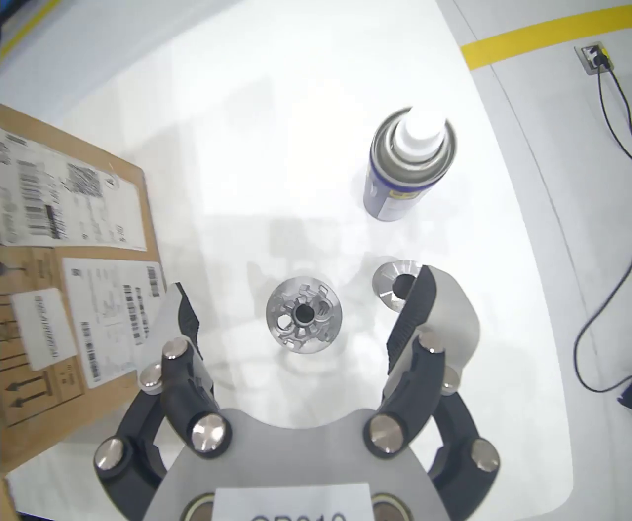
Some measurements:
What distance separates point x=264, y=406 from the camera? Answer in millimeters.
245 mm
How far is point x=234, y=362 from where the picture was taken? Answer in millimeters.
250 mm
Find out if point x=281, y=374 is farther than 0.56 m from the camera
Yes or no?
No
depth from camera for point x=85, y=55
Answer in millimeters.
268 mm
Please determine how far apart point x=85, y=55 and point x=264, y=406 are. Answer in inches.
18.9 in
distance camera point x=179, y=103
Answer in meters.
0.252 m
